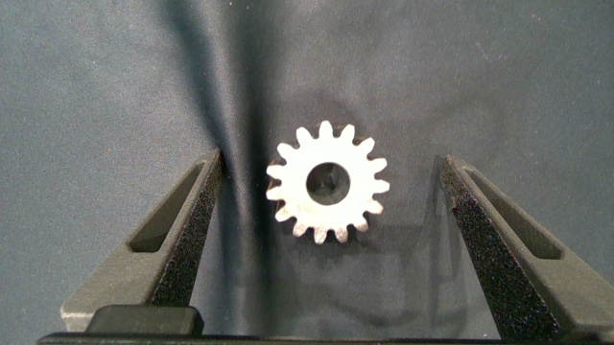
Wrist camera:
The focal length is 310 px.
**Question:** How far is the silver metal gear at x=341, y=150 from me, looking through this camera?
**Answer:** 0.103 metres.

